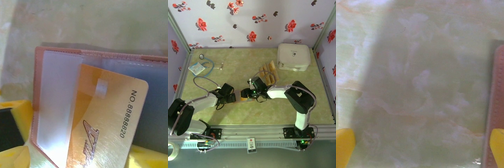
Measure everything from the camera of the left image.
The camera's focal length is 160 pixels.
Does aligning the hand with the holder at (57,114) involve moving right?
no

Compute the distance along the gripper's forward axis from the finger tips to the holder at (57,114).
3.4 cm or so.

